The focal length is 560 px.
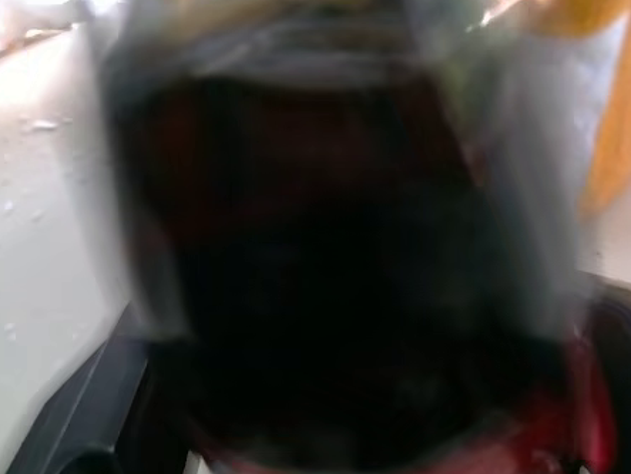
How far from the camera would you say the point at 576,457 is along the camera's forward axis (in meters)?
0.07

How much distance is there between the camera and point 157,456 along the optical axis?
2.59 inches

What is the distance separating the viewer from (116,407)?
0.199 ft

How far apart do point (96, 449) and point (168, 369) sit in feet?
0.04

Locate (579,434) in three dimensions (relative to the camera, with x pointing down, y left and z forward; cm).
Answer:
(2.5, -3.3, 7.1)

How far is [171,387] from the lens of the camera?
0.07 m

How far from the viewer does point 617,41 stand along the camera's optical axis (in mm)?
150

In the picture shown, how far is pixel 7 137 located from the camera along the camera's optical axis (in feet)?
1.11

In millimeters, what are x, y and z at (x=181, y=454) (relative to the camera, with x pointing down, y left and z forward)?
(29, 18, 73)

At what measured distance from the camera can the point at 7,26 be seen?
0.42 meters

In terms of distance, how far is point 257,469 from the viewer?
0.06 meters

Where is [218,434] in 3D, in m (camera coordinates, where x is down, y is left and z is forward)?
(0.024, 0.012, 0.066)

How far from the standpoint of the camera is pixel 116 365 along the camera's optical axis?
0.218ft
